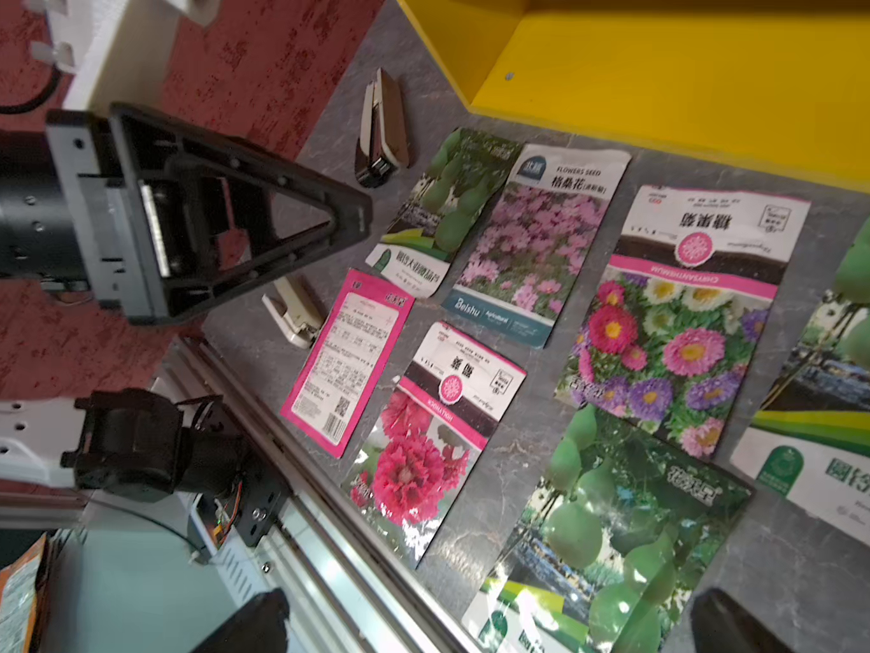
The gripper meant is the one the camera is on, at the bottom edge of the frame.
The hollyhock bag @ (x=448, y=402) is on the left or the right of the end effector? Answer in a sentence.
To line up with the hollyhock bag @ (x=448, y=402), the gripper must shift left.

How far should the end effector advance along its axis to be level with the hollyhock bag @ (x=448, y=402)? Answer in a sentence.
Along the tool axis, the hollyhock bag @ (x=448, y=402) sits beyond the tool tip by 10.2 inches.

